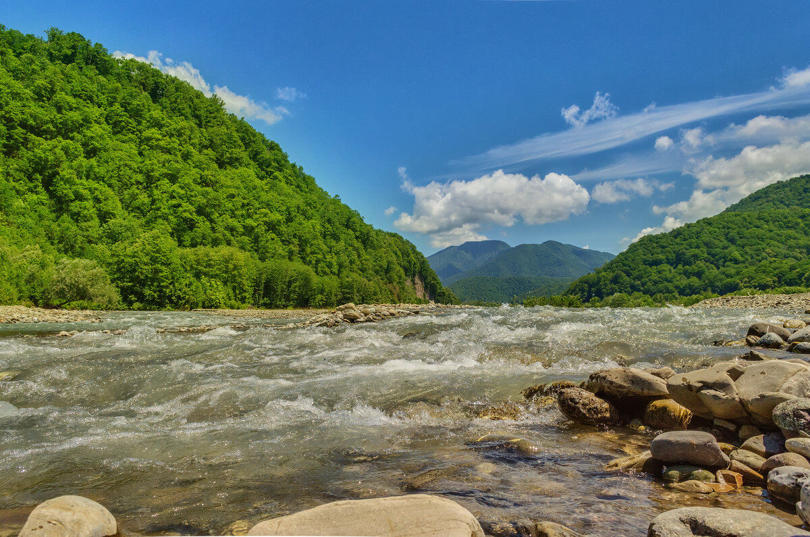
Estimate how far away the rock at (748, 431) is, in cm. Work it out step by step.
Edges: (737, 436), (759, 427)
Real size ≈ 29.4 cm
Size in the image = sqrt((759 - 737)^2 + (436 - 427)^2) = 24 px
Focal length ≈ 380 px
Depth = focal length * real size / size in the image = 380 * 29.4 / 24 = 465.5 cm
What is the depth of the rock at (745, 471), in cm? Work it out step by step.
Edges: (730, 465), (764, 485)
Real size ≈ 39.5 cm
Size in the image = sqrt((764 - 730)^2 + (485 - 465)^2) = 39 px
Depth = focal length * real size / size in the image = 380 * 39.5 / 39 = 384.9 cm
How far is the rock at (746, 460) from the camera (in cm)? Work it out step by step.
Edges: (732, 451), (762, 465)
Real size ≈ 35.0 cm
Size in the image = sqrt((762 - 732)^2 + (465 - 451)^2) = 33 px
Depth = focal length * real size / size in the image = 380 * 35.0 / 33 = 403.0 cm
